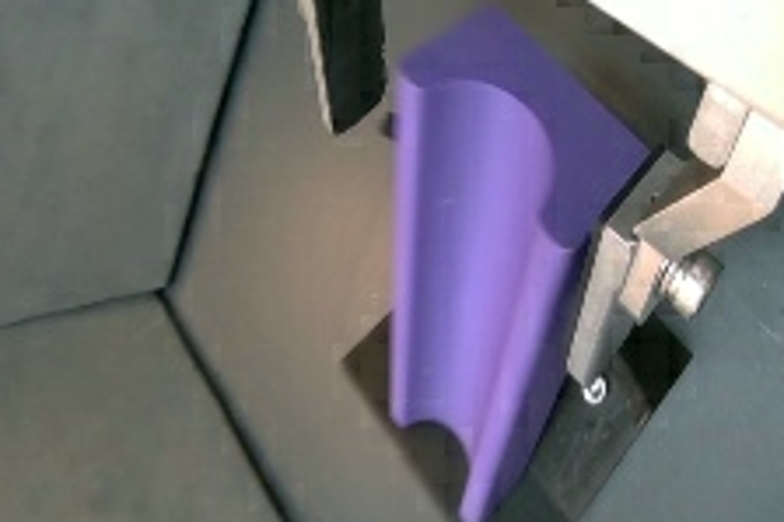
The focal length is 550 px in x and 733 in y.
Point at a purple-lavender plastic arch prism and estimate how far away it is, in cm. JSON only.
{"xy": [509, 166], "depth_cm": 14.6}
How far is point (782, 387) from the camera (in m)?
0.203
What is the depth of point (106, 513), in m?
0.361
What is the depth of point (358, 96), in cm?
15.7
